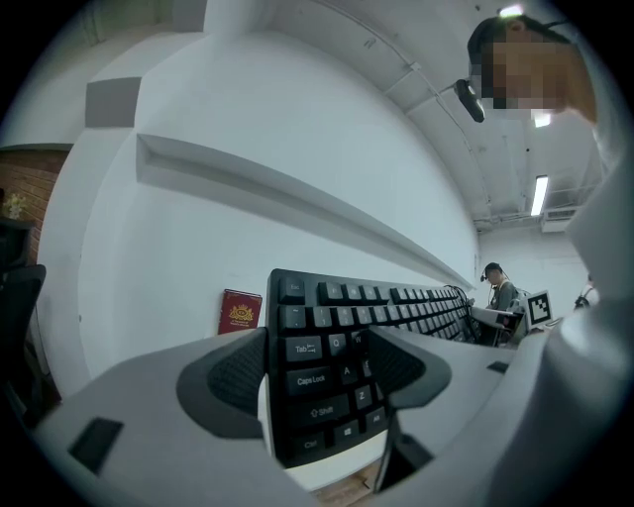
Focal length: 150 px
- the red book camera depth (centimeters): 53.9
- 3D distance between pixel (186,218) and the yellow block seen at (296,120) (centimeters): yellow block not visible
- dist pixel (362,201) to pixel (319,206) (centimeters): 21.9
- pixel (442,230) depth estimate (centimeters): 118.8
